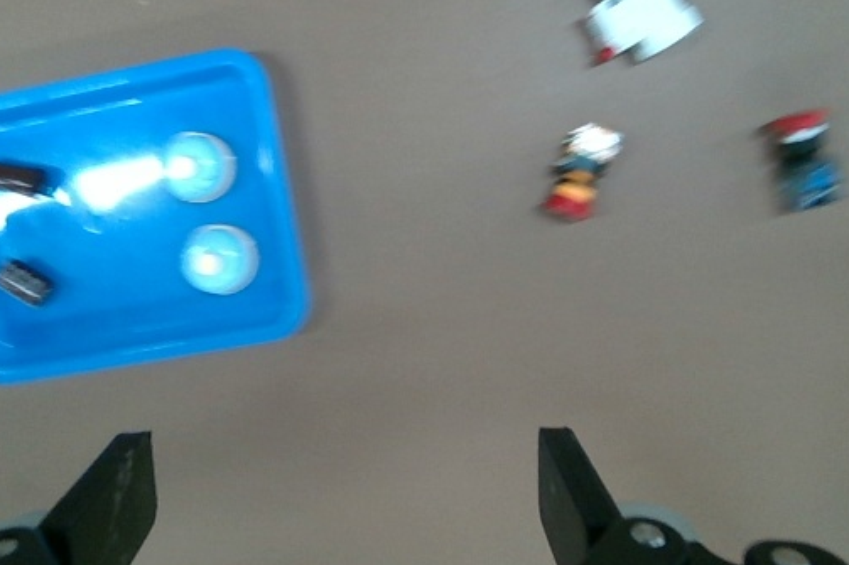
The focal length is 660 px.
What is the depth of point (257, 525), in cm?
62.7
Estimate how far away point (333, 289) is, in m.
0.61
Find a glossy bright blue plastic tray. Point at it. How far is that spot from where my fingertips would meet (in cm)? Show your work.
Where the fingertips would meet: pixel (345, 442), depth ≈ 16.4 cm
Glossy bright blue plastic tray: pixel (108, 228), depth ≈ 61.8 cm
Ahead = object depth - fingertip depth = 61.8 - 16.4 = 45.4 cm
Right of the fingertips ≈ -25.5 cm
Down from the fingertips ≈ -3.7 cm
Distance = sqrt(ahead^2 + right^2 + down^2) = sqrt(45.4^2 + (-25.5)^2 + (-3.7)^2) = 52.2 cm
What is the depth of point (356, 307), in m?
0.61
